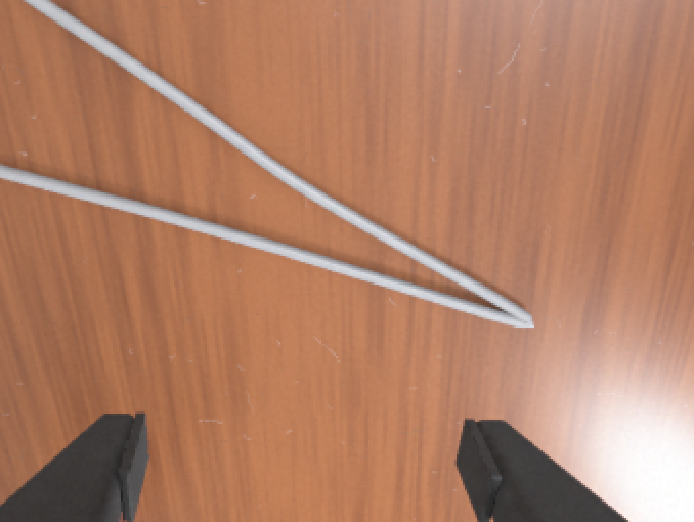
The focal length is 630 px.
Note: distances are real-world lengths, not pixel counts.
- Next, the distance between the point at (621, 156) and the point at (570, 435). Tell me briefly.
- Approximately 14.7 centimetres.
- camera to the point at (570, 435) distance pls
Tell me briefly.
- Around 33.9 centimetres.
- How far from the point at (109, 269) is the point at (70, 306)? Tell me briefly.
- About 2.7 centimetres.
- What is the depth value of the point at (316, 129)? Tell me briefly.
- About 26.0 centimetres from the camera.
